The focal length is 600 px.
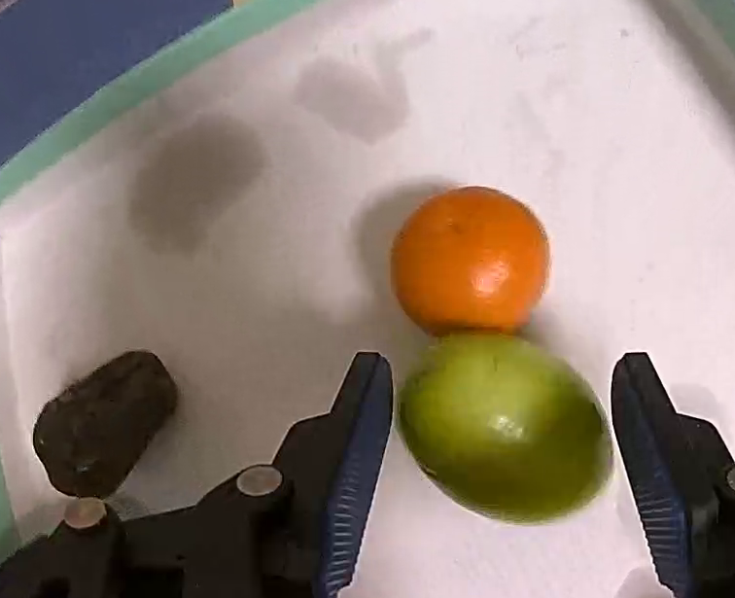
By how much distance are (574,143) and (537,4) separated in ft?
0.175

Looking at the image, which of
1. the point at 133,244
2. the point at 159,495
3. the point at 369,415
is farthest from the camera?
the point at 133,244

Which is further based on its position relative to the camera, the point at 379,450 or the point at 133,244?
the point at 133,244

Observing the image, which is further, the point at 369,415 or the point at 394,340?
the point at 394,340

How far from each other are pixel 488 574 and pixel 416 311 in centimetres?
7.4

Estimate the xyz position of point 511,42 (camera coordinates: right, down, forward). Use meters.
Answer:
(0.044, -0.081, 0.172)

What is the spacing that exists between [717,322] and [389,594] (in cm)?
11.8

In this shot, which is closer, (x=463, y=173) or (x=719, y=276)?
(x=719, y=276)

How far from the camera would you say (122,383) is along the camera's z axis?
0.567ft

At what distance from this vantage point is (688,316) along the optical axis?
14.1 cm

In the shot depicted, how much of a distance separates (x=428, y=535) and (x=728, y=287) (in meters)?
0.106

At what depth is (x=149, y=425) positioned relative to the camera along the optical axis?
0.572ft

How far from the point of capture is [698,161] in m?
0.146

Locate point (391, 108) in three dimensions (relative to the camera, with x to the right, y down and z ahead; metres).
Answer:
(0.006, -0.060, 0.182)

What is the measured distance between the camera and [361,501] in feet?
0.318

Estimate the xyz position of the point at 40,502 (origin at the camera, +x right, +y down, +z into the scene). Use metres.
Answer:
(-0.134, 0.083, 0.203)

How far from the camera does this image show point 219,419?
0.182m

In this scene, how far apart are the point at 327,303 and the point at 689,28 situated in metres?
0.139

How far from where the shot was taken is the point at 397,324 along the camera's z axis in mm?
168

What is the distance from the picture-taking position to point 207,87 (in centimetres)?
20.3

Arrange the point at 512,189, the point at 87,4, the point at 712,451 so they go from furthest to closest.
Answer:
the point at 87,4, the point at 512,189, the point at 712,451

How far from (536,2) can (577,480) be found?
148mm

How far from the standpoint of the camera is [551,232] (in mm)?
158
